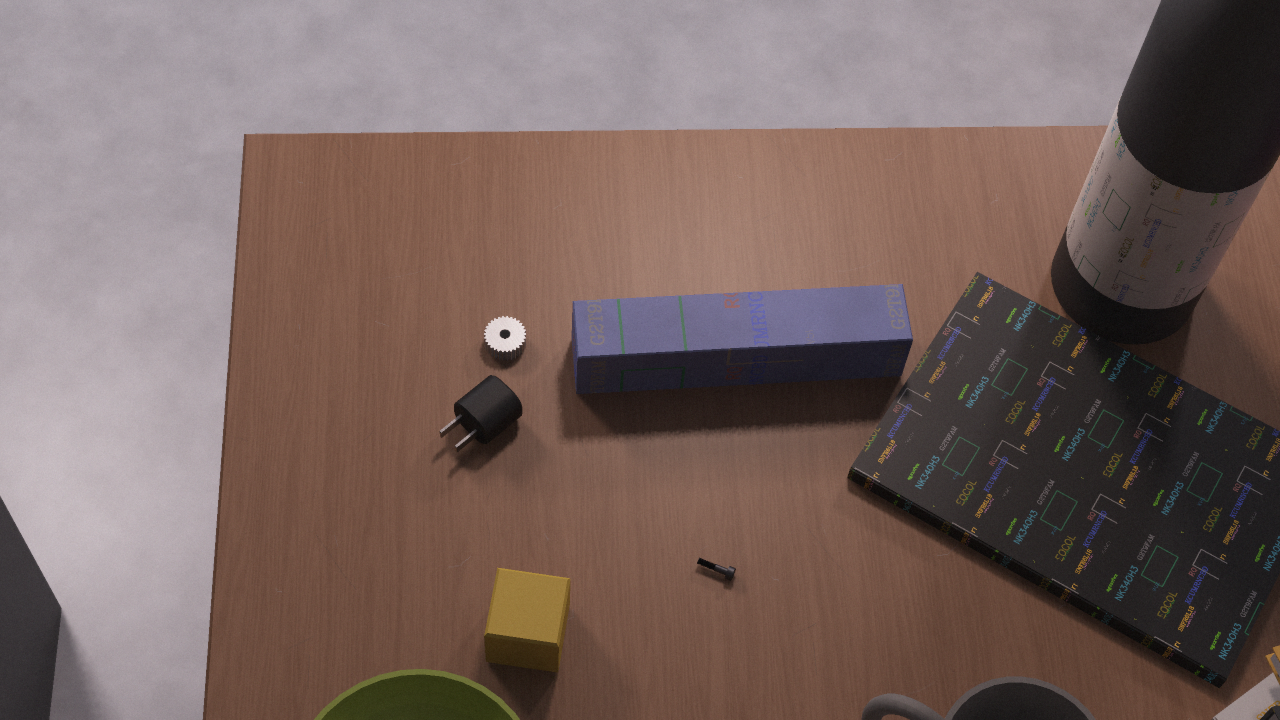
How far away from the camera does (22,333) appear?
1.984 m

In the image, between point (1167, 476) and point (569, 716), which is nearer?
point (569, 716)

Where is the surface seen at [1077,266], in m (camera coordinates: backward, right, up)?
(-1.119, 0.253, 0.054)

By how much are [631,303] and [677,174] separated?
0.131 metres

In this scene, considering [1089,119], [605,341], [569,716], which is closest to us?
[569,716]

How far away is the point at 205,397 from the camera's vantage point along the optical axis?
195.6cm

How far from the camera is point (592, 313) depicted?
42.86 inches

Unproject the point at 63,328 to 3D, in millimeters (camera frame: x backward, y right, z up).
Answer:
(-1989, -592, 32)

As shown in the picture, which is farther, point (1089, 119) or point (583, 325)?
point (1089, 119)

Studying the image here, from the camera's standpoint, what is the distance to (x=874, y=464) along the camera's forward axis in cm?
108.3

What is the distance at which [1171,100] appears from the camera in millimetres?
970

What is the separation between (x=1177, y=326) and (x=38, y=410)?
1220 millimetres

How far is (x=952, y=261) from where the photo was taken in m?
1.168

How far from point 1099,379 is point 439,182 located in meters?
0.410

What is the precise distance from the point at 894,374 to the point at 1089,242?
133mm

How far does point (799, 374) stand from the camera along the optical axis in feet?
3.651

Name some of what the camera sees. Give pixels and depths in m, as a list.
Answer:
- gear (508,332): 1.121 m
- box (740,338): 1.085 m

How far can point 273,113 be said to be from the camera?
2.138m
